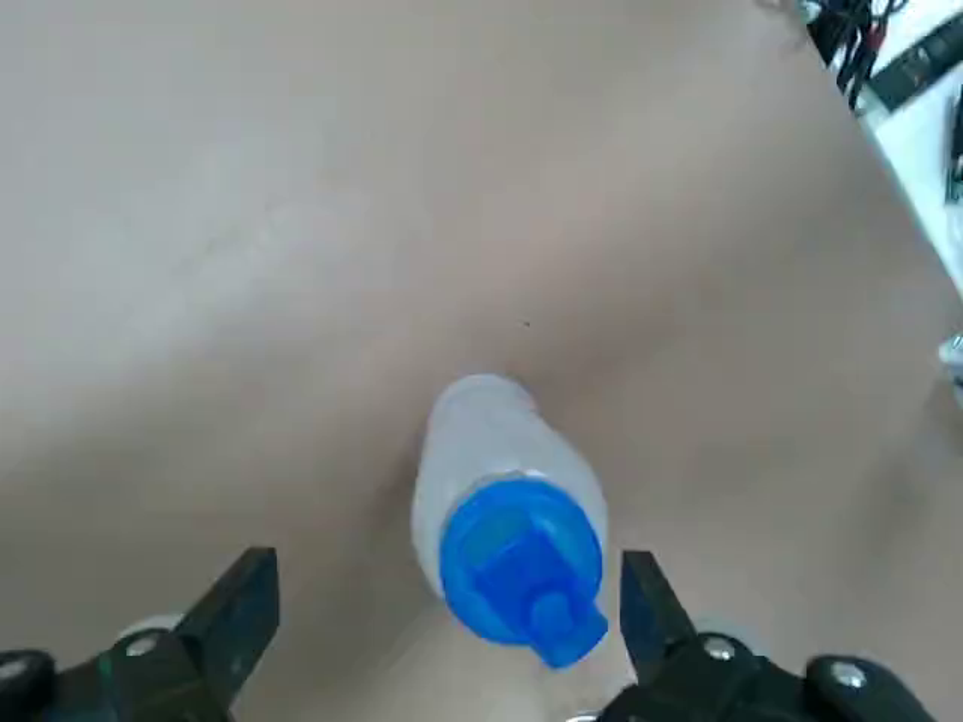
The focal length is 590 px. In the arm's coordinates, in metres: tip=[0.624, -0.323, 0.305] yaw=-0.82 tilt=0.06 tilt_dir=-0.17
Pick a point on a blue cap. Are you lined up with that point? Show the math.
Blue cap: at (519, 545)
Where the gripper would land: (458, 444)
Offset right in the image ≈ 0.023 m
Offset up in the image ≈ -0.020 m
Image right, in the arm's axes = (cos(yaw), sin(yaw)) = (cos(-0.82), sin(-0.82)) = (0.682, -0.731)
Image up, in the arm's axes = (-sin(yaw), cos(yaw)) = (0.731, 0.682)
Move = offset right × image right + offset up × image up = 0.023 × (0.682, -0.731) + (-0.020) × (0.731, 0.682) = (0.001, -0.030) m
Goal = tip + move = (0.624, -0.323) + (0.001, -0.030) = (0.625, -0.353) m
Length of the move = √(0.001² + (-0.030)²) = 0.030 m
Lined up (within 0.02 m)? 0.030 ≥ 0.02, so no
